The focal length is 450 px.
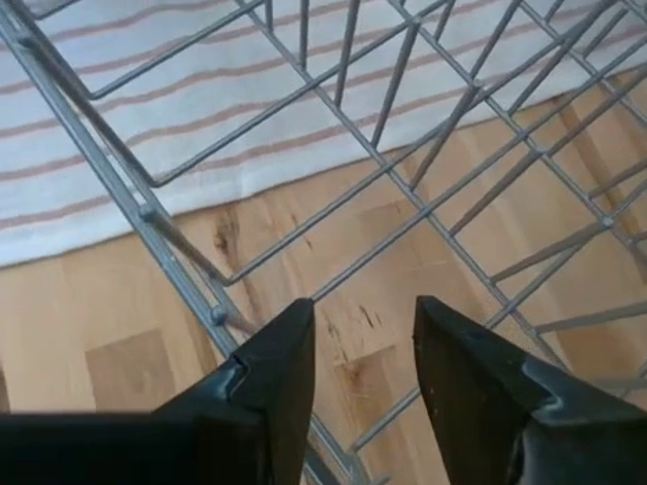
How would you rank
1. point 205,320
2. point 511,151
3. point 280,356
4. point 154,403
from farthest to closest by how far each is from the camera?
1. point 511,151
2. point 154,403
3. point 205,320
4. point 280,356

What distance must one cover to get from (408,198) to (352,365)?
11.1 centimetres

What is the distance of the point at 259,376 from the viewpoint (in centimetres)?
6.5

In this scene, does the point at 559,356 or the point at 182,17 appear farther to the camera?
the point at 182,17

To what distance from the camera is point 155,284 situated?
0.268 metres

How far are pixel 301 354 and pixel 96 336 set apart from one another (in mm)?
225

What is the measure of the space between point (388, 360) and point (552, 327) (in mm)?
91

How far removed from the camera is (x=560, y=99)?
0.314 meters

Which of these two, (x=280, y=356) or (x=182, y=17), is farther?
(x=182, y=17)

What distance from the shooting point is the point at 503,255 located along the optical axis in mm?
281

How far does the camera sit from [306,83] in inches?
11.98

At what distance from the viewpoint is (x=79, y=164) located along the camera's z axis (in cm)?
28.4

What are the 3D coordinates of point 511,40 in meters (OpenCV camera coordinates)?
(0.138, -0.147, 0.321)

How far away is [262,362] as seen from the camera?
69 millimetres

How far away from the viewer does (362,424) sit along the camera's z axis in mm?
252

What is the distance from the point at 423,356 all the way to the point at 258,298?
18.0 cm

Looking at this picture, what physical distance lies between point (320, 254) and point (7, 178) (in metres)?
0.203

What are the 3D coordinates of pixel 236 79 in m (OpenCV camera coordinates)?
(-0.060, -0.112, 0.305)

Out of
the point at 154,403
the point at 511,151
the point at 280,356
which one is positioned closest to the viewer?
the point at 280,356

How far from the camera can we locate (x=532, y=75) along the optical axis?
31.6cm

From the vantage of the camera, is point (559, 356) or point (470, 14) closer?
point (559, 356)

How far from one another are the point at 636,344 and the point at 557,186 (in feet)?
0.360

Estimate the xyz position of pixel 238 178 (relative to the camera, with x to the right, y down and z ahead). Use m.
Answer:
(-0.054, -0.041, 0.285)
